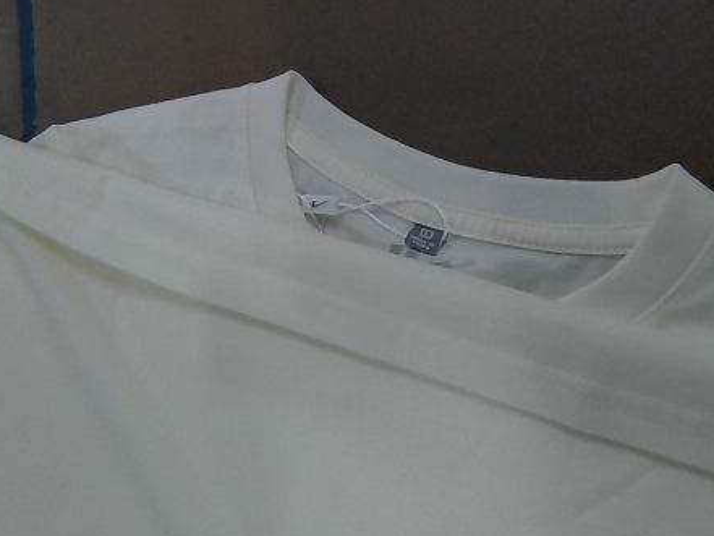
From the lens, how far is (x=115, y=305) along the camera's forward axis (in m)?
0.353

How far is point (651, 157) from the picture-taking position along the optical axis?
0.280 m

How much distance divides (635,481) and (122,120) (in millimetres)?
274

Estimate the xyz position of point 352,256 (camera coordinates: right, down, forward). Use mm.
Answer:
(-2, -5, 313)

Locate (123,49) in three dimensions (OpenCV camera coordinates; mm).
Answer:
(-115, -107, 365)

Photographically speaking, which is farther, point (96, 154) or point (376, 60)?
point (96, 154)

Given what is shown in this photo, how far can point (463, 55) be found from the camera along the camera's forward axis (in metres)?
0.308

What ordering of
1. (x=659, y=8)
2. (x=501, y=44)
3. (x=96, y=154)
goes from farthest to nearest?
(x=96, y=154), (x=501, y=44), (x=659, y=8)

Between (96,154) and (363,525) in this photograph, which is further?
(96,154)

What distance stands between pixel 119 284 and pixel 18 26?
15.4cm

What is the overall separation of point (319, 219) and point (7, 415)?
0.182m

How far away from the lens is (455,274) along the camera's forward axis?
297 millimetres

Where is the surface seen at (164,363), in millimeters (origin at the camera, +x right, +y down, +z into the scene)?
(-87, 43, 341)

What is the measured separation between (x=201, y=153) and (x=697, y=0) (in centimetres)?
21.6

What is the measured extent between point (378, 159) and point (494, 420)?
11.6 centimetres

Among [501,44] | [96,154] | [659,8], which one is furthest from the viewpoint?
[96,154]

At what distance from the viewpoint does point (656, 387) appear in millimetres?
266

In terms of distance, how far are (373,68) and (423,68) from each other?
2.3 centimetres

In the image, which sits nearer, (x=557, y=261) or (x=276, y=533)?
(x=557, y=261)

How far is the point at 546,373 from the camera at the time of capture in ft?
0.921

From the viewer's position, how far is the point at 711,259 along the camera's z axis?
266 millimetres

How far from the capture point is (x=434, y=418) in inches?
11.77

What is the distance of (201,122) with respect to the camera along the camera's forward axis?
1.129 feet
